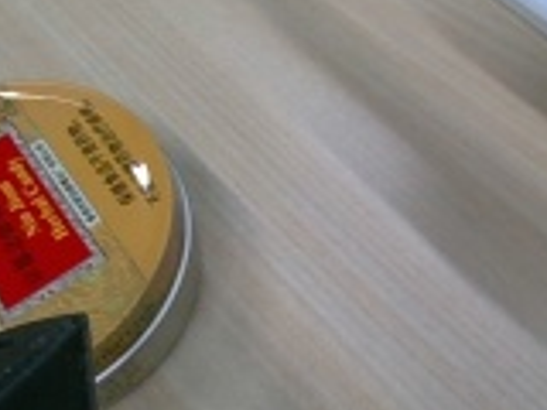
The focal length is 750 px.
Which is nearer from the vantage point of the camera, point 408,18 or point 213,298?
point 213,298

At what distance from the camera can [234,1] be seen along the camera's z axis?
0.20 meters

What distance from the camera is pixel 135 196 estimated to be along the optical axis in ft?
0.49

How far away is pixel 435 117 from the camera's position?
17.6 centimetres

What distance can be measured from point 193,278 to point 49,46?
84 mm

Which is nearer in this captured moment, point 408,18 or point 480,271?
point 480,271

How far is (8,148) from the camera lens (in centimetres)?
15.8

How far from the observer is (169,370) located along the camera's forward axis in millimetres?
154

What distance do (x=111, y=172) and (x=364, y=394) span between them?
0.216 ft

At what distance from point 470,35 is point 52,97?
0.10 meters

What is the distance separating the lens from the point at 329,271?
0.16 metres

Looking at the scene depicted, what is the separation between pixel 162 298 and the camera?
14.3cm

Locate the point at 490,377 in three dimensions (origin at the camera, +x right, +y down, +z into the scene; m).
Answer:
(0.043, 0.034, 0.142)

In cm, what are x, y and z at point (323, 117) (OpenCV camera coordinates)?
(1.2, -2.0, 18.0)

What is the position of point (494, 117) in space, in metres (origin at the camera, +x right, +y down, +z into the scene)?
(0.052, -0.021, 0.173)

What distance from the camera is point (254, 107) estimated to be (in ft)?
0.61

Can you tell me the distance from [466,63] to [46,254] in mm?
107

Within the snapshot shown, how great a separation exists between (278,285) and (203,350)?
0.02 m

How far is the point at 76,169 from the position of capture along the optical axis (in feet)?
0.50

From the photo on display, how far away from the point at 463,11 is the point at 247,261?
0.09 metres

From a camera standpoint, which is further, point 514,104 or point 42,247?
point 514,104
